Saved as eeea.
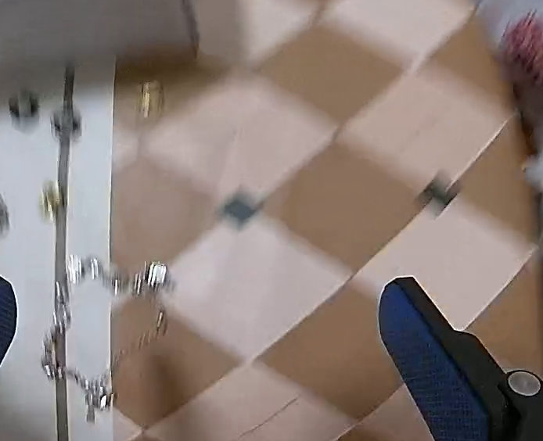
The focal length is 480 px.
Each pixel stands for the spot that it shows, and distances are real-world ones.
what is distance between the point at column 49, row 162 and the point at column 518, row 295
about 215 mm
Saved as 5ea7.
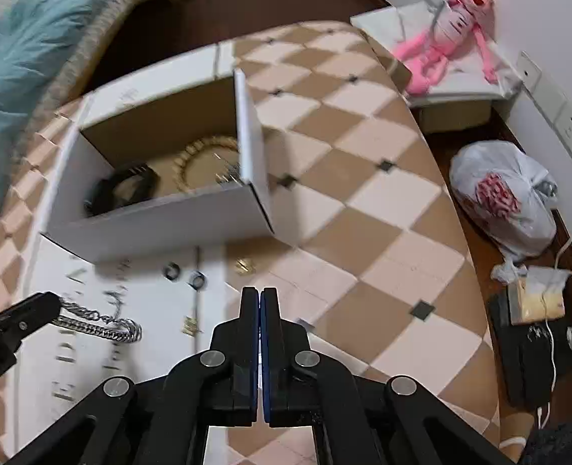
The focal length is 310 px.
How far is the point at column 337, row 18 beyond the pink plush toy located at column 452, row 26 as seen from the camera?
about 602 mm
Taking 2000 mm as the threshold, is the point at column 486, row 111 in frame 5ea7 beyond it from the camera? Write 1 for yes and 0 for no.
0
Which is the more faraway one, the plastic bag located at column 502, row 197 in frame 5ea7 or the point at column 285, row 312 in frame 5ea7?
the plastic bag located at column 502, row 197 in frame 5ea7
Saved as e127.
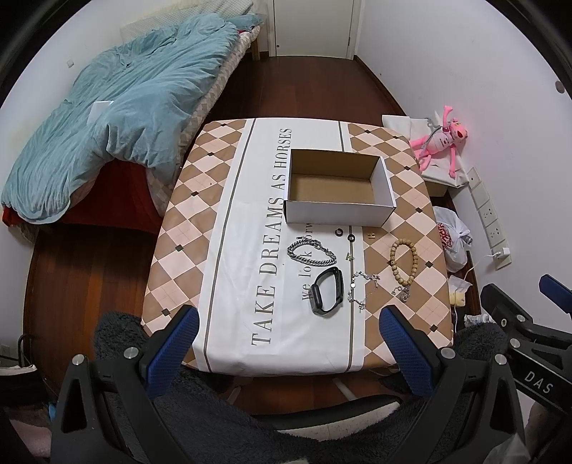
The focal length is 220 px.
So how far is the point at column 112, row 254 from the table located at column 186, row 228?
about 810 mm
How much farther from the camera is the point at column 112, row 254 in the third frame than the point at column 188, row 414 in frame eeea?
654 mm
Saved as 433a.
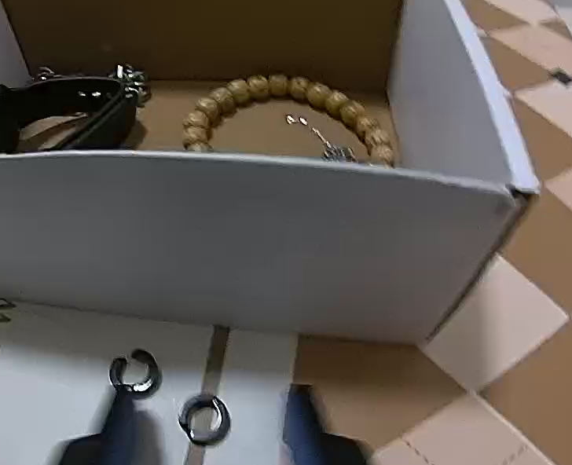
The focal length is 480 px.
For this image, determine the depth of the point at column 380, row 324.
about 129 mm
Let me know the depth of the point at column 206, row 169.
about 84 mm
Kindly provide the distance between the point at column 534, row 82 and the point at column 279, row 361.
about 204 mm
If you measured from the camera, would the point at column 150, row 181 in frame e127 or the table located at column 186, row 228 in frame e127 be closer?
the table located at column 186, row 228 in frame e127
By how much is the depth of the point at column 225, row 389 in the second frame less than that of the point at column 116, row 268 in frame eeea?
118 mm
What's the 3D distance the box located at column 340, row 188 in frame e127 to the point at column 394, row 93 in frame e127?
about 1474 mm
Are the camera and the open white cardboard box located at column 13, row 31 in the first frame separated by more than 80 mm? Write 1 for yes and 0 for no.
1
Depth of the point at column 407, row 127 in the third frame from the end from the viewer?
about 259 mm
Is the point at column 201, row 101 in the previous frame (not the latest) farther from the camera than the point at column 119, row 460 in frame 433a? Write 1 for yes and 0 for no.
1
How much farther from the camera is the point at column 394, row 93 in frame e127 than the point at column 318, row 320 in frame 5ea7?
1022 mm
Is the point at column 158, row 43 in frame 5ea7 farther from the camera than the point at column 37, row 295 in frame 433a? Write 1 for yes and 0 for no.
1
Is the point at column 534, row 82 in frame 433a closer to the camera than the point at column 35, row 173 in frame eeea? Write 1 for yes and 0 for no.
0
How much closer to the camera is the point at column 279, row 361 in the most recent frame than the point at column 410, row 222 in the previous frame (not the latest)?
254 mm
